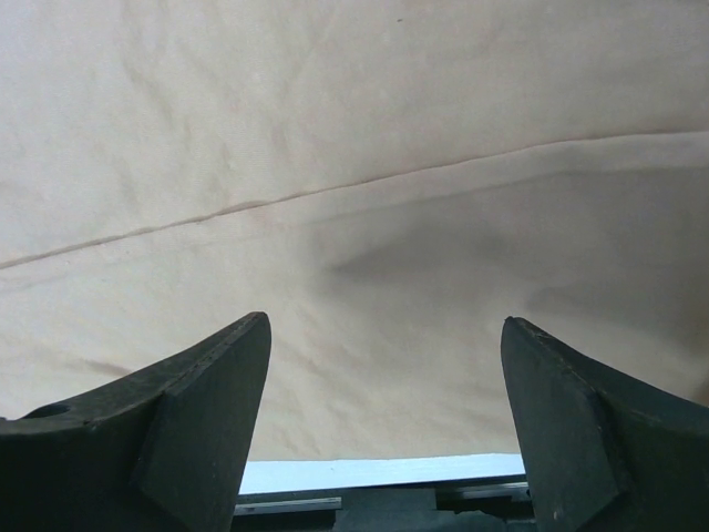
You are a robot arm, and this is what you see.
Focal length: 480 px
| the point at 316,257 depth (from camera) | 7 inches. |
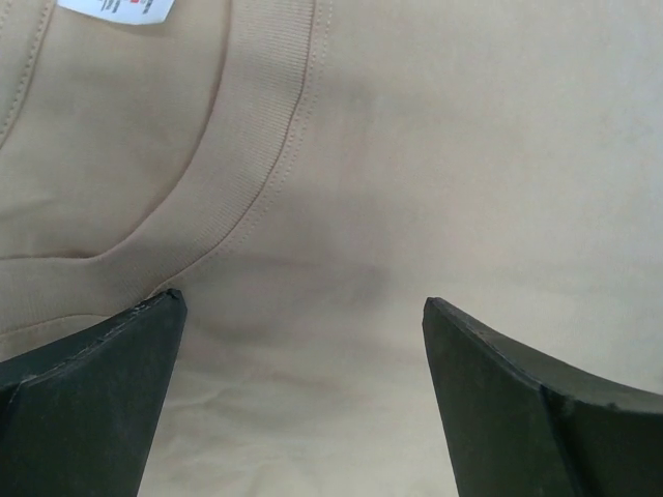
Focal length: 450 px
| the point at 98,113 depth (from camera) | 5 inches. |
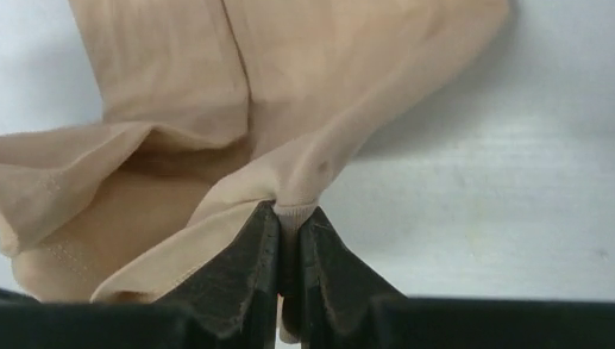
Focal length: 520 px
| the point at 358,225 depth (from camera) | 10 inches. |
